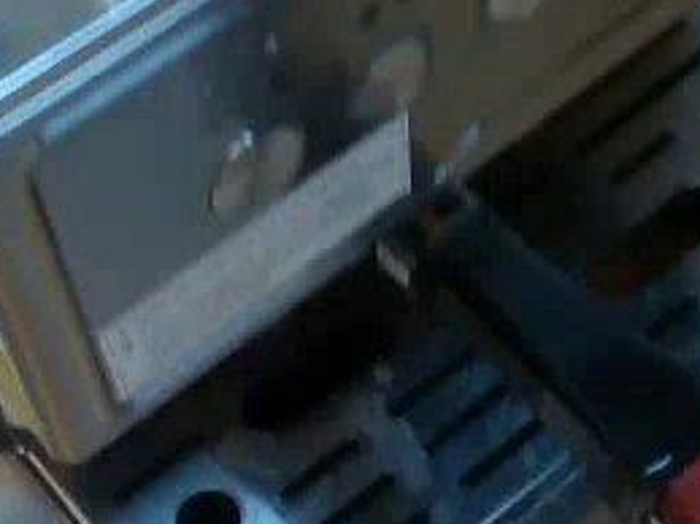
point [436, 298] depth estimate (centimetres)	35.2
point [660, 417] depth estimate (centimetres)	32.7
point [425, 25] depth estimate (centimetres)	27.8
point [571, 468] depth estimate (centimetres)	48.0
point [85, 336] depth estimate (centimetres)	26.9
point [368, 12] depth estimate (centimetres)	26.2
